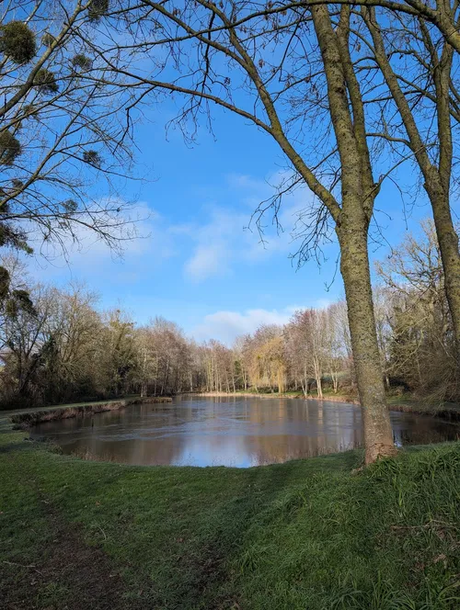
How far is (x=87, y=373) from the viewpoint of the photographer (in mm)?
36281

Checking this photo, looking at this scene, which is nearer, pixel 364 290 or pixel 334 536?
pixel 334 536

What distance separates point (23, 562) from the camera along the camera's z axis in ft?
12.5

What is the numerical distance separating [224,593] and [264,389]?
2498 inches

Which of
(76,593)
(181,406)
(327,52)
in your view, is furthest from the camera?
(181,406)

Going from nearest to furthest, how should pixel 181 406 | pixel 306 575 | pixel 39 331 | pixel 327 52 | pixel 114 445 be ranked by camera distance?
pixel 306 575, pixel 327 52, pixel 114 445, pixel 39 331, pixel 181 406

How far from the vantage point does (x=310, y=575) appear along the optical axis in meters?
2.62

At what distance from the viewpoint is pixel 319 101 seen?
6.44 metres

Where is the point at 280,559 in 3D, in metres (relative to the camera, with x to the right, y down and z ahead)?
(0.37, 1.91, 2.97)

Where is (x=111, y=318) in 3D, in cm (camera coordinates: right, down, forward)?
(-1408, 159, 4741)

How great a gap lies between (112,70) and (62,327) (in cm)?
3323

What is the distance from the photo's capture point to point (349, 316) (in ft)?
14.1

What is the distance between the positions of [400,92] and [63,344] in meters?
35.1

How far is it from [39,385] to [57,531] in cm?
2930

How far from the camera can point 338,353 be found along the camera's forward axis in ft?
165

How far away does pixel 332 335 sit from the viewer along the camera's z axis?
50688 mm

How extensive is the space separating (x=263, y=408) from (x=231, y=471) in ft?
89.4

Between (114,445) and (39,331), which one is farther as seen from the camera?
(39,331)

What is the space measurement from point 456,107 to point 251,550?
7.63 m

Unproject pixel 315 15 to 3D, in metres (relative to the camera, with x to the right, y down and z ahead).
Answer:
(1.06, -3.61, 4.95)

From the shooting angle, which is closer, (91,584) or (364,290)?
(91,584)

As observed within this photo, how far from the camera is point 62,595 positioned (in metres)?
3.18

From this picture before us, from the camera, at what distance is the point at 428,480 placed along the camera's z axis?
2.90 metres
